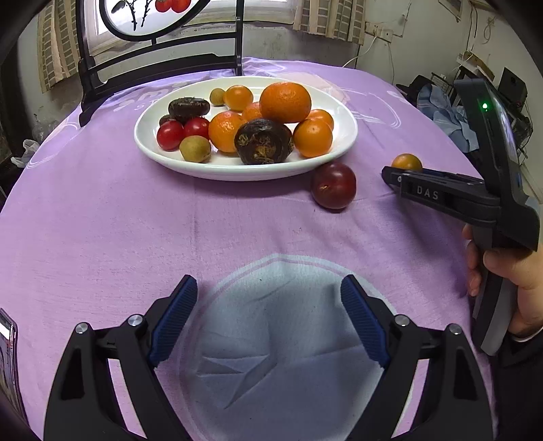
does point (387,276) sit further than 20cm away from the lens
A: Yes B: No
B: No
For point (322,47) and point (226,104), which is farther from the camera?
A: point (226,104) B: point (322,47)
B: point (322,47)
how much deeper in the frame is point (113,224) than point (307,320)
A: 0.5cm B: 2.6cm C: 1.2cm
B: 2.6cm
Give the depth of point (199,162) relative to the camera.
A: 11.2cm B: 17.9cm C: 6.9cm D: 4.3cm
B: 17.9cm
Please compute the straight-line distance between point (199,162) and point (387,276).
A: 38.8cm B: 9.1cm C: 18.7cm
C: 18.7cm
